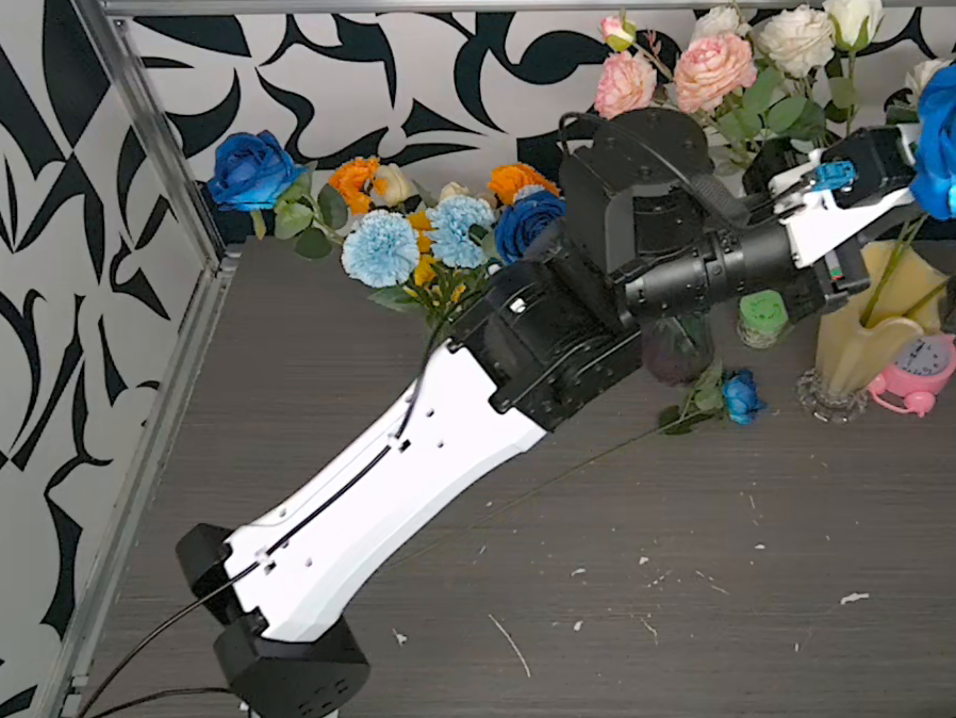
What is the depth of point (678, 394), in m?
1.060
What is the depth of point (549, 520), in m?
0.952
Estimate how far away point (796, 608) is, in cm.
88.5
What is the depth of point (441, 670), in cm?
84.7
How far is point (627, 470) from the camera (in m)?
0.998
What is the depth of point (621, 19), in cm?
69.9
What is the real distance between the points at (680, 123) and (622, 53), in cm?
37.2
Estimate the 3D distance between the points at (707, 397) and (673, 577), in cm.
23.2
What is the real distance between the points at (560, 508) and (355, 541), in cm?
54.6
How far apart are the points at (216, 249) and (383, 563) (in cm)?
93.6
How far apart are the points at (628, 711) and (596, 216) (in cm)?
62.0
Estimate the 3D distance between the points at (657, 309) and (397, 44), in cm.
71.1
